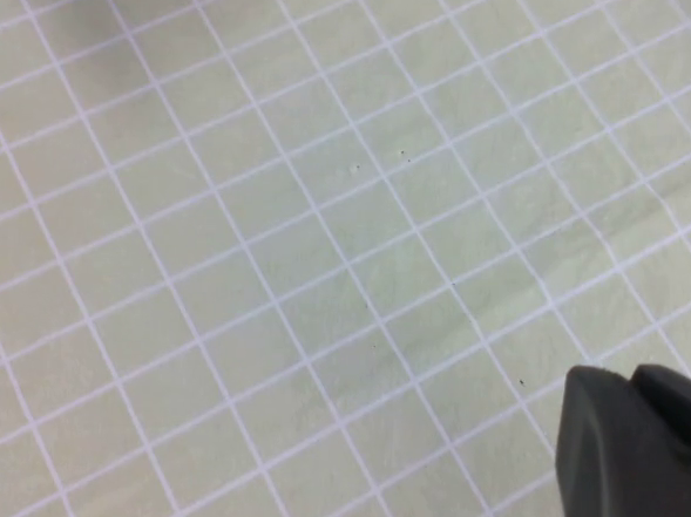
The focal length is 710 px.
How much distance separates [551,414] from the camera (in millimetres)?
356

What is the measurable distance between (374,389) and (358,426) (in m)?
0.020

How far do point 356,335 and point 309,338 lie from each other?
0.97 inches

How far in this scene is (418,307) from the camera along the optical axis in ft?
1.229

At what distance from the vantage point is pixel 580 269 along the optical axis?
14.95 inches

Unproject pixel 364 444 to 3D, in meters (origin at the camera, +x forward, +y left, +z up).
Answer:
(0.354, -0.009, -0.094)

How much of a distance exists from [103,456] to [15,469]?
4.4 centimetres

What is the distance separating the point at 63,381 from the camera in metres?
0.367

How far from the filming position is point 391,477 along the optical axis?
349 mm

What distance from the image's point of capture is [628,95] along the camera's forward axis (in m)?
0.413

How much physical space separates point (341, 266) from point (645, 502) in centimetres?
31.3

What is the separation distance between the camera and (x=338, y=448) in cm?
35.4

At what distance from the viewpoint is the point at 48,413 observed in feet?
1.189

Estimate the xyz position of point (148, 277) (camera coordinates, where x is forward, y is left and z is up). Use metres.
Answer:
(0.383, 0.106, -0.010)

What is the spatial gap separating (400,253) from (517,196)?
74 millimetres

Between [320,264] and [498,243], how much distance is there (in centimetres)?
9.7

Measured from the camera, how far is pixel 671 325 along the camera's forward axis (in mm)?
369

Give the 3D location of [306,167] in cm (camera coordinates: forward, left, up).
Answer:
(40.1, 2.2, 5.2)
